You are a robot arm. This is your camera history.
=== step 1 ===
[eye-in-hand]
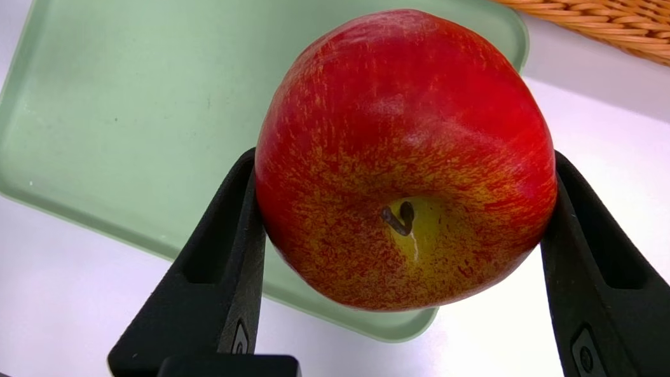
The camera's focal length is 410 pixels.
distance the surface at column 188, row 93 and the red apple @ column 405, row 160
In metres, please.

0.297 metres

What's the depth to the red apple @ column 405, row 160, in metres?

0.077 metres

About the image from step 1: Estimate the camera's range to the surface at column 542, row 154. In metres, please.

0.083 metres

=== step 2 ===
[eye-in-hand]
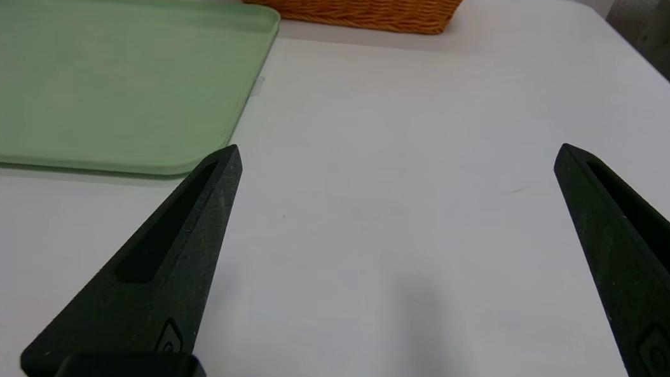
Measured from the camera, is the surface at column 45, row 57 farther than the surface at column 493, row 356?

Yes

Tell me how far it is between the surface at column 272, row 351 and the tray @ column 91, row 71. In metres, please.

0.294 metres

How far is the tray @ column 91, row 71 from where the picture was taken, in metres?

0.353 metres

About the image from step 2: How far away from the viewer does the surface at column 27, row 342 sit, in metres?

0.192 metres

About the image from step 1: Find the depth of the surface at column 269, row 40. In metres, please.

0.326 metres

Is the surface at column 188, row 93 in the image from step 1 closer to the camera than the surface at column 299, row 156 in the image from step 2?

No

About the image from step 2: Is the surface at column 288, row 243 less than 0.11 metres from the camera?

No

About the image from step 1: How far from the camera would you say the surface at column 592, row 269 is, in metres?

0.075 metres

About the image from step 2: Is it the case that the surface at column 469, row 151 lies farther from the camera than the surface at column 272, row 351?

Yes

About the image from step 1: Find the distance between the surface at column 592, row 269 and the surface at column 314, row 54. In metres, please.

0.070 metres

